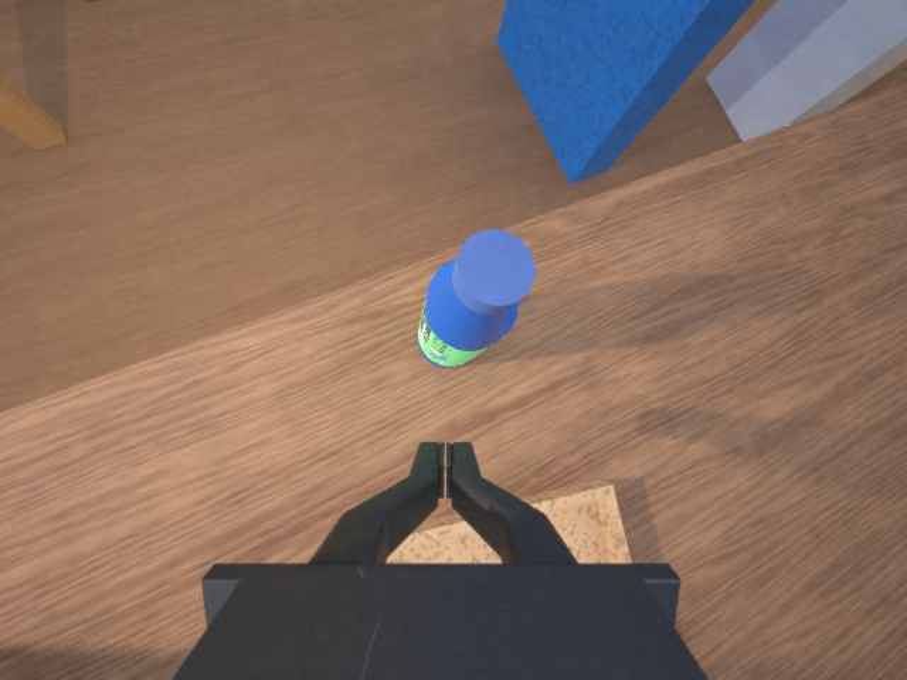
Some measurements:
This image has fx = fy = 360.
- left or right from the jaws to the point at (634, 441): right
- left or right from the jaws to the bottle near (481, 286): right
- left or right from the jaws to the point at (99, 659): left
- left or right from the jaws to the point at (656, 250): right
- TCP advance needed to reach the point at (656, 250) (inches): 6.5
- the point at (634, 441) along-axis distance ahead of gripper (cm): 10.5
